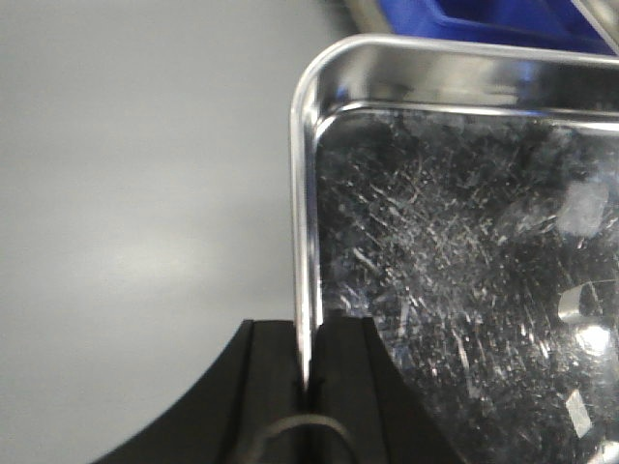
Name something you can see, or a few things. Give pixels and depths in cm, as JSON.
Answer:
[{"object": "silver tray", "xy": [454, 241], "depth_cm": 16.0}]

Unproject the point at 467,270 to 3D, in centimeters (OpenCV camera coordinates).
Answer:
(5.7, 2.0, 15.8)

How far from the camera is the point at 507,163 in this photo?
17.0cm

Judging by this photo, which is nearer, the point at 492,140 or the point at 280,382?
the point at 280,382

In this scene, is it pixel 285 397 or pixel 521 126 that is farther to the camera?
pixel 521 126

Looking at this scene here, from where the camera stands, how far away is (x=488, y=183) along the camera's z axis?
167 mm

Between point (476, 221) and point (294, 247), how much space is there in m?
0.066

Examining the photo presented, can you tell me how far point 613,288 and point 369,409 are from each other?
123mm

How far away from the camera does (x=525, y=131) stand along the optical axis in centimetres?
17.4

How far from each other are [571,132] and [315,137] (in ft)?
0.317

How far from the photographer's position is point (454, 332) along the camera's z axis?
15.3cm

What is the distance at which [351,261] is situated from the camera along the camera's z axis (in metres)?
0.151

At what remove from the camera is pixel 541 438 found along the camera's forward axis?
0.149 meters

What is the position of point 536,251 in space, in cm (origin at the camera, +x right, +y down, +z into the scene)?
(8.2, 1.4, 16.4)

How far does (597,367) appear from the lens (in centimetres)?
15.9

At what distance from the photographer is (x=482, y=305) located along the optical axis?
0.156m

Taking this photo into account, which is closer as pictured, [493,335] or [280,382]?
[280,382]

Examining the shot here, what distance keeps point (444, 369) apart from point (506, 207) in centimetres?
6.0
